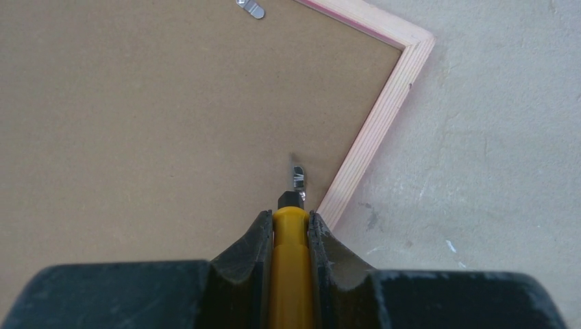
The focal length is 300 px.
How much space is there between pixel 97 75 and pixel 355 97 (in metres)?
0.19

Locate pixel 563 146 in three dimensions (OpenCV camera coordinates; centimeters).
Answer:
(16.8, -1.4, 18.5)

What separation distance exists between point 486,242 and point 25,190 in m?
0.33

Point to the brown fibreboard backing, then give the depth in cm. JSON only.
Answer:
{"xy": [151, 123], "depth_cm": 20.9}

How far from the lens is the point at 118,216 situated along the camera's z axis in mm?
212

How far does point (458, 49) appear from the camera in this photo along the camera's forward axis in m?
0.19

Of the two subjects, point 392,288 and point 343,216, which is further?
point 343,216

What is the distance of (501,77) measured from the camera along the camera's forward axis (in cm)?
18.9

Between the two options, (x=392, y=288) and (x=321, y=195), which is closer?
(x=392, y=288)

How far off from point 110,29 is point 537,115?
296mm

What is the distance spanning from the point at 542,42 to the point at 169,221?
271 millimetres

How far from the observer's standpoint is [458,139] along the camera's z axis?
192 millimetres

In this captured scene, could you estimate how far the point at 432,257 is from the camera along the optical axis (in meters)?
0.20

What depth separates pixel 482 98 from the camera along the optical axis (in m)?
0.19

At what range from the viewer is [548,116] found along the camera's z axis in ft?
0.61

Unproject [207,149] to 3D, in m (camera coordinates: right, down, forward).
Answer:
(-0.061, -0.013, 0.205)

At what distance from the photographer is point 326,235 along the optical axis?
10.9 cm

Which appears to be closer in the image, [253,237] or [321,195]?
[253,237]
